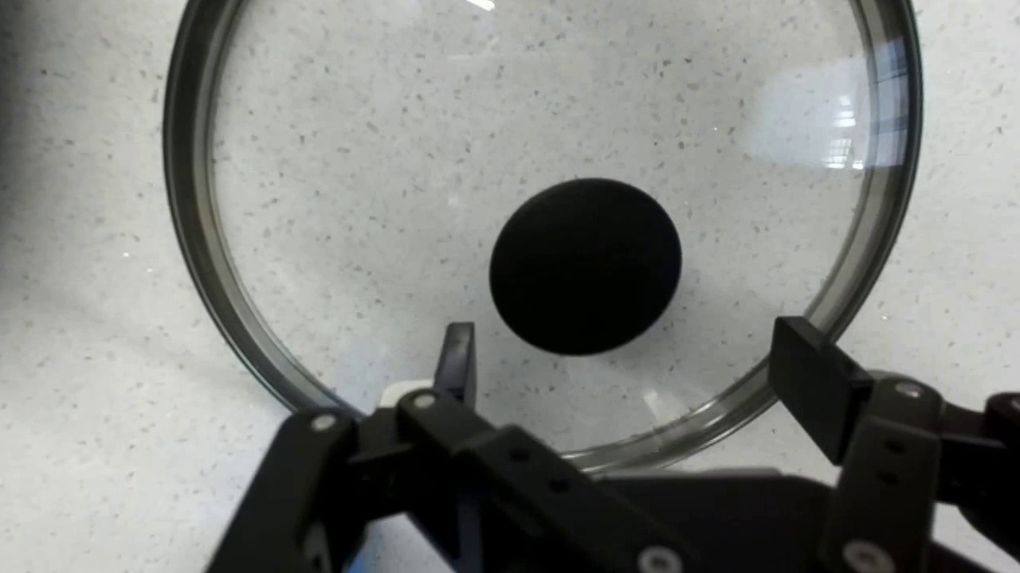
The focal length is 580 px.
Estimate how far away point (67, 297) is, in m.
0.230
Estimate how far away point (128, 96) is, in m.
0.201
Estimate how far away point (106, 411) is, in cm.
25.4
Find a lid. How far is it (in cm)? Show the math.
Pixel: (362, 148)
Edge pixels: (178, 234), (895, 234)
Size in pixels = 895 − 178 = 717 px
Actual size ≈ 28.3 cm
Distance from the camera = focal length × actual size / size in pixels = 580 × 28.3 / 717 = 22.9 cm
